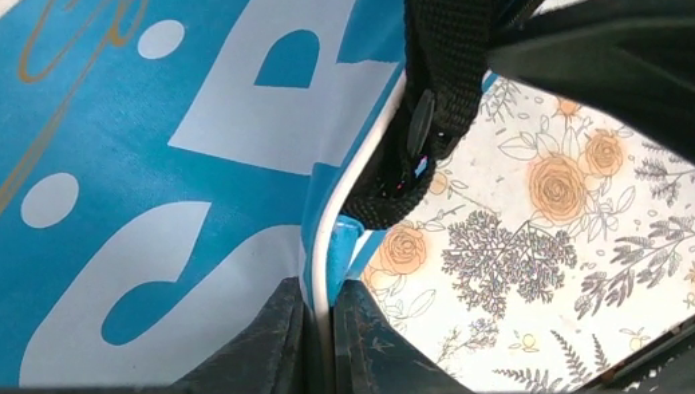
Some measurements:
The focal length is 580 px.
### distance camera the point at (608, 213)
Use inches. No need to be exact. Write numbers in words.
fourteen inches

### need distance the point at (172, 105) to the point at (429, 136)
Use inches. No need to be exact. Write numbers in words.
four inches

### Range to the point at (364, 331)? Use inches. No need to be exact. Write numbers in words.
four inches

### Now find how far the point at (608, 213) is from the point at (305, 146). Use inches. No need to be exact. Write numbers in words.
ten inches

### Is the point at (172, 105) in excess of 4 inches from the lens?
yes

